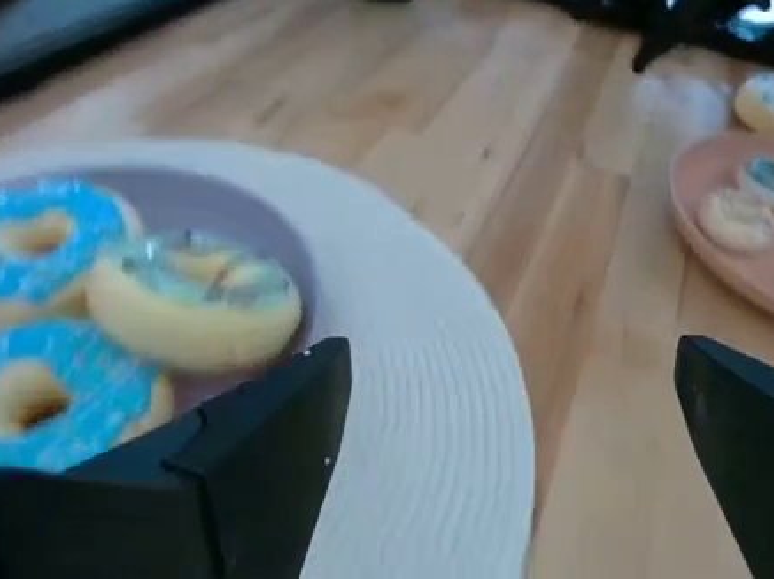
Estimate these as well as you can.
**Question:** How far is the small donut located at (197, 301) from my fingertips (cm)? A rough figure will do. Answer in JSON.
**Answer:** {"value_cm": 15}

